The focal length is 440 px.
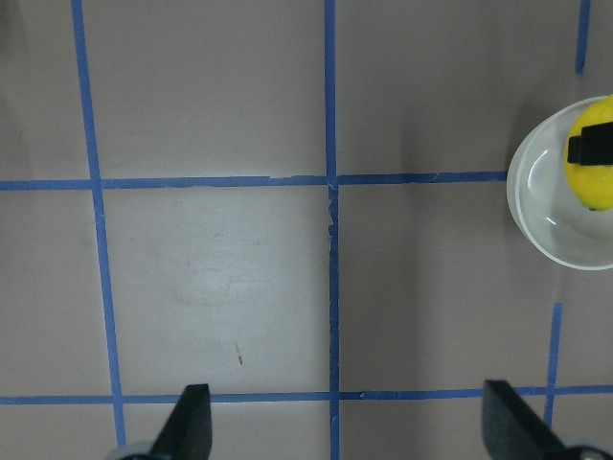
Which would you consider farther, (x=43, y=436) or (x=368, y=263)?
(x=43, y=436)

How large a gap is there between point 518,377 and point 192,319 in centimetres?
36.4

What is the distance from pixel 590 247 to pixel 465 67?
8.78 inches

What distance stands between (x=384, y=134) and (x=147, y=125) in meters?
0.236

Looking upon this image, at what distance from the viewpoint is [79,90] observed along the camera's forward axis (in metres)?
0.434

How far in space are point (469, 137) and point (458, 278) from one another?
0.146 metres

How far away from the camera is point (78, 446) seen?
0.505 m

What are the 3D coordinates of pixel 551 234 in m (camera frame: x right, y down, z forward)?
(0.250, 0.003, 0.459)

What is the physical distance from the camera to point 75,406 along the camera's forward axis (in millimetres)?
496

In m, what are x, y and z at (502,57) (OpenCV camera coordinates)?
(0.187, -0.168, 0.429)

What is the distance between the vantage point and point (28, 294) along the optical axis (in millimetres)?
472

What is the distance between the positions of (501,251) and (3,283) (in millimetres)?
526

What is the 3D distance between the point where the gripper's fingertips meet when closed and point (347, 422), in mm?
376

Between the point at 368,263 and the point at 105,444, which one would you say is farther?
the point at 105,444

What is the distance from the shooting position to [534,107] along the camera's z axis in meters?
0.438

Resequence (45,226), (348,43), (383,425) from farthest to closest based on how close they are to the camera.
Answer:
(383,425) → (45,226) → (348,43)

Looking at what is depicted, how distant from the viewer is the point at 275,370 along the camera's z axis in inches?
19.24

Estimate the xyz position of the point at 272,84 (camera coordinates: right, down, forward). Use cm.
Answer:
(-3.6, -14.3, 43.3)

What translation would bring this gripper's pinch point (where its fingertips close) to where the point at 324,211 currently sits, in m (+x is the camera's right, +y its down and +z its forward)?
(0.003, -0.079, 0.296)

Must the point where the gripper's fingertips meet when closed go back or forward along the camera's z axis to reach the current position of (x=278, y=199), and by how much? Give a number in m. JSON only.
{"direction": "forward", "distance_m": 0.294}

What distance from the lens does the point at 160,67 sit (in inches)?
16.92

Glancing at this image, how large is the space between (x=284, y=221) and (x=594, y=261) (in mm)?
305

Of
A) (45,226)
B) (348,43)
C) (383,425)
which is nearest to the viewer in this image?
(348,43)

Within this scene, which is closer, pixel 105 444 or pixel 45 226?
pixel 45 226

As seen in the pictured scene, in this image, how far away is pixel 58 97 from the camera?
435mm

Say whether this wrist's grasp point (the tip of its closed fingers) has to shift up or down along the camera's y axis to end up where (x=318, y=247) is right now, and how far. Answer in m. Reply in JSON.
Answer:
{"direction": "up", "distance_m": 0.041}

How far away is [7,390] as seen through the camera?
19.34 inches
